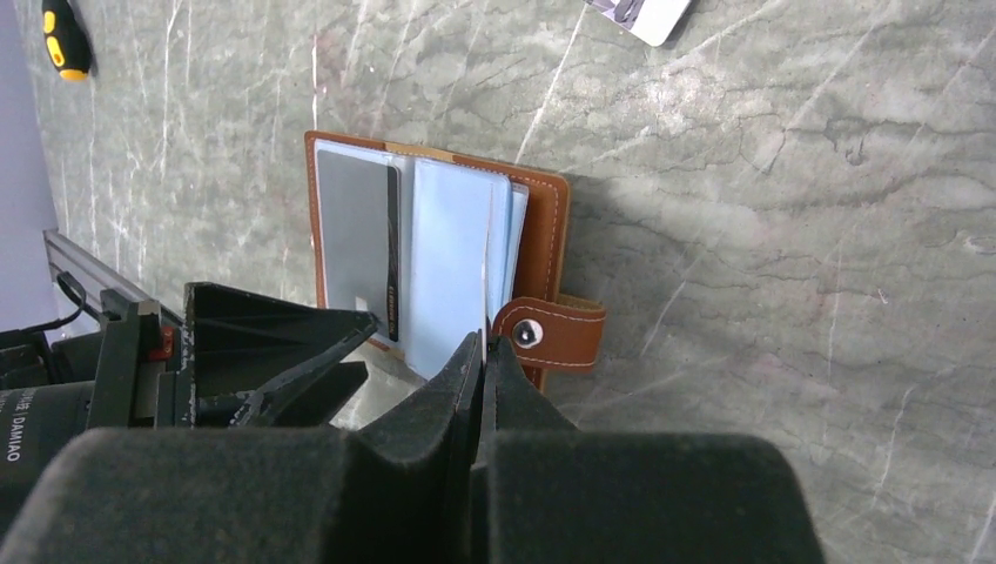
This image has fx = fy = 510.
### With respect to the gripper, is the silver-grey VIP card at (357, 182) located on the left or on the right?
Left

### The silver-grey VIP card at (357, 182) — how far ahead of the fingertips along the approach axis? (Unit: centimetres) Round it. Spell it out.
Ten centimetres

